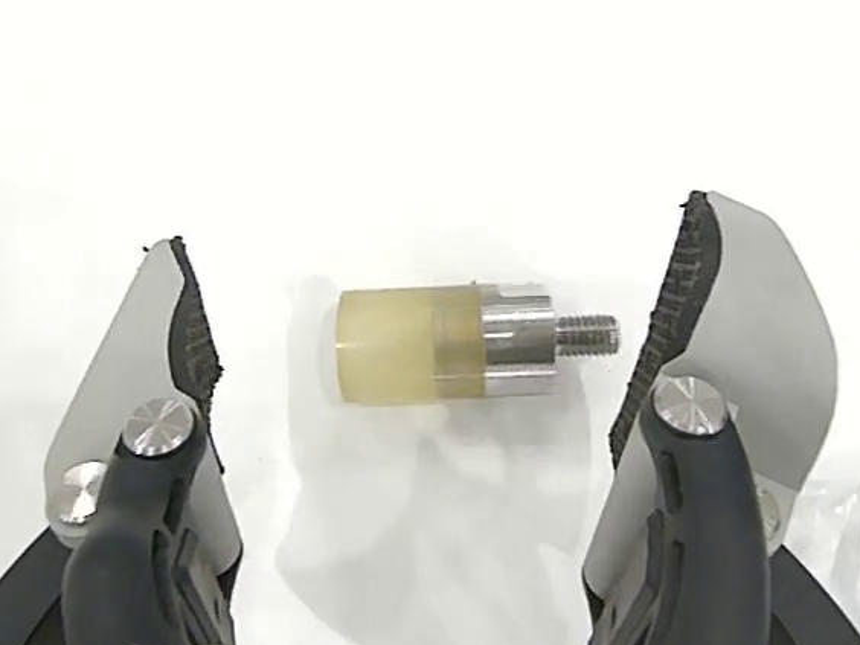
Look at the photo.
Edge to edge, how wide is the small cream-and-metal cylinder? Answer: Around 2.4 cm
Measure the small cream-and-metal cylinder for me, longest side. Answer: Around 6.2 cm
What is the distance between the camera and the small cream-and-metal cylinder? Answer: Around 15.3 cm
